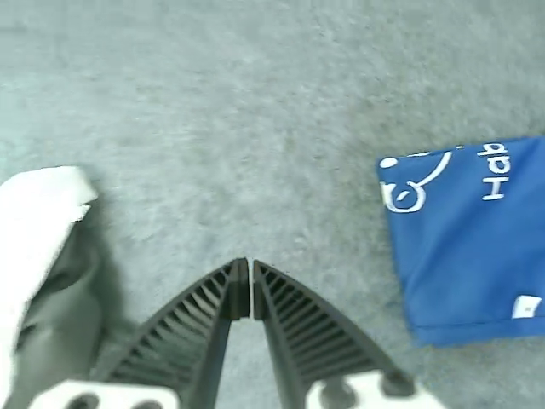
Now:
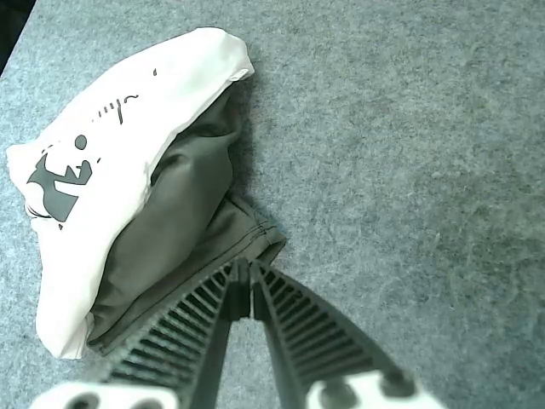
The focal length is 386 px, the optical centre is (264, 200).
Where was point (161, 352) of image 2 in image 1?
on the gripper
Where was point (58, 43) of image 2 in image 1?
out of view
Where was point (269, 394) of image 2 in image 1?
out of view
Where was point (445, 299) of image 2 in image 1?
hidden
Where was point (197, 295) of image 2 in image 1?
on the gripper
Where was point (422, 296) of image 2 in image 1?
hidden
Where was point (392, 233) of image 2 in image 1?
hidden
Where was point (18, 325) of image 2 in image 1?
out of view
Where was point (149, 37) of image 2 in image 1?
out of view
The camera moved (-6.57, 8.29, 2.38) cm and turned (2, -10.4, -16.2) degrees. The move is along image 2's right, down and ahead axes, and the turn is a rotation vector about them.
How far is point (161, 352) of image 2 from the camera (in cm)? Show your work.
In image 1: it moves with the camera, so can't triangulate
Depth ≈ 8.9 cm
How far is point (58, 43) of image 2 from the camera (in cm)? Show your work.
In image 1: out of view, so can't triangulate
Depth ≈ 39.6 cm
